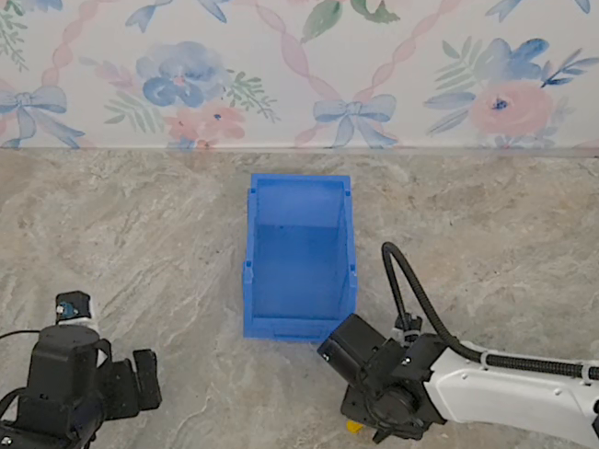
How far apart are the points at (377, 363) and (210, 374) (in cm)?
31.1
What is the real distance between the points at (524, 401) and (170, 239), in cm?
66.5
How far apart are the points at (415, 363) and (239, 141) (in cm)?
66.0
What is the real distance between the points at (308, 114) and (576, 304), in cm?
52.9
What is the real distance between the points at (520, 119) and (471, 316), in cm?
39.5
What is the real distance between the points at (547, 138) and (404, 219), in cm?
33.7
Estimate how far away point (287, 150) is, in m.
1.26
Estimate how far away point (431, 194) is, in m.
1.17
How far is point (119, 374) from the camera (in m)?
0.75
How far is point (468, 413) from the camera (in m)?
0.63
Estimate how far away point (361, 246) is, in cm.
110.3
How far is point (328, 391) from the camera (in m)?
0.95
